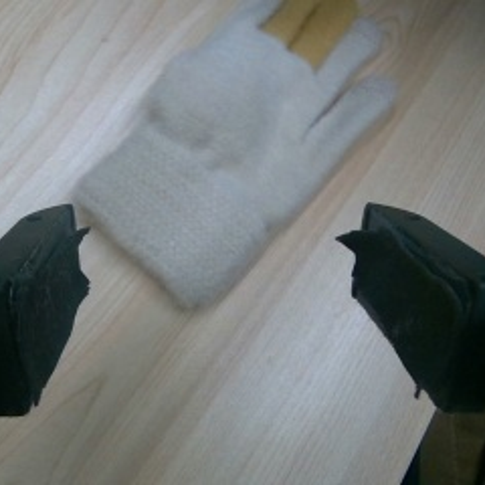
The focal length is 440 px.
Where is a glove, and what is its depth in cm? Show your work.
Pixel: (235, 146)
Endpoints: (169, 67), (312, 195)
Size in the image = √((312 − 169)² + (195 − 67)²) = 192 px
True size ≈ 9.1 cm
Distance = focal length × true size ÷ size in the image = 440 × 9.1 ÷ 192 = 20.9 cm
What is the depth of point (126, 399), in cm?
17.8
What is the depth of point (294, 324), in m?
0.20
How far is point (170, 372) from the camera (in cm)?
18.4
